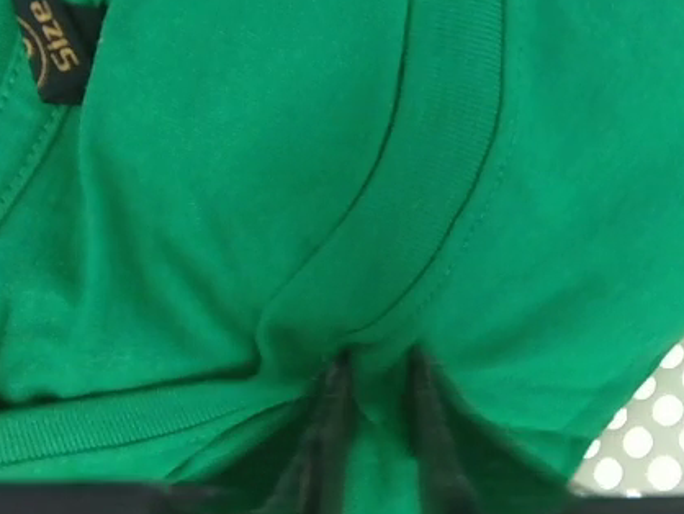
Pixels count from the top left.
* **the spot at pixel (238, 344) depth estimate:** 128 mm
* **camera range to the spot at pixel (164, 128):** 113 mm
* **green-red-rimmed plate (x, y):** green-red-rimmed plate not visible
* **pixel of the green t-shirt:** (264, 143)
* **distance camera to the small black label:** 106 mm
